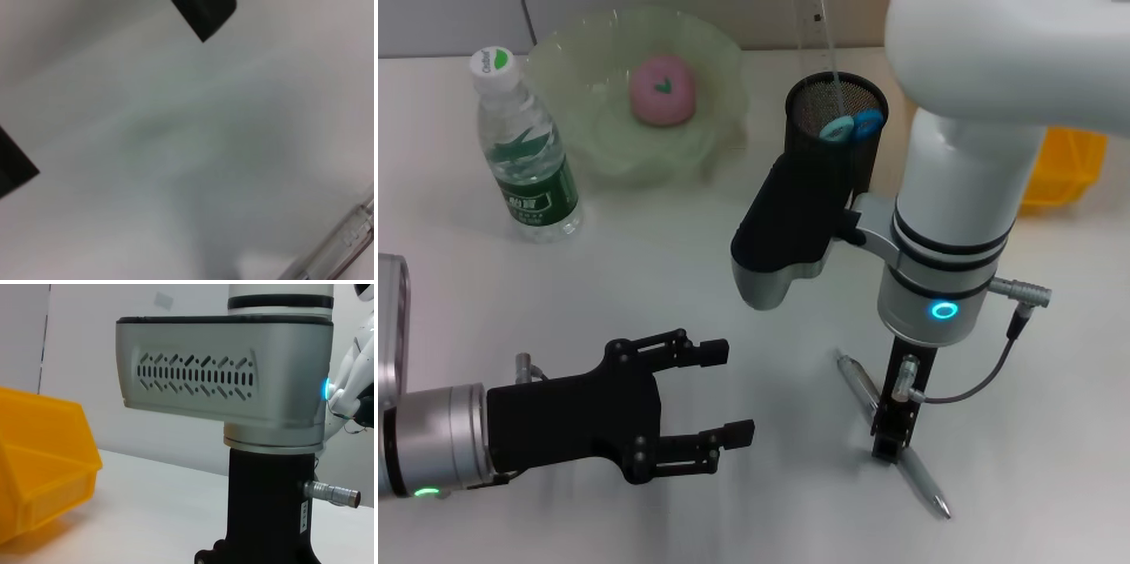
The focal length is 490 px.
<question>Can you tell how far the point at x=189, y=479 is from the camera?
A: 34.5cm
B: 74.6cm</question>
<answer>B</answer>
<question>What's the z-distance of the point at x=102, y=511 from the camera?
A: 56.1cm
B: 12.2cm
C: 33.8cm
D: 20.3cm</question>
<answer>A</answer>
<question>Say which is more distant from the camera: the point at x=56, y=438 or the point at x=148, y=296.
A: the point at x=148, y=296
B: the point at x=56, y=438</question>
<answer>A</answer>
<question>Depth check: which is nearer the camera, the point at x=250, y=516 or the point at x=152, y=507?
A: the point at x=250, y=516
B: the point at x=152, y=507</question>
<answer>A</answer>
<question>Taking 71cm as the threshold, is the point at x=108, y=533 beyond it from the camera?
A: No
B: Yes</question>
<answer>A</answer>
<question>Estimate the true distance between the point at x=102, y=511 and the point at x=250, y=516.
A: 207.2cm
B: 34.5cm
C: 62.7cm
D: 114.0cm</question>
<answer>B</answer>
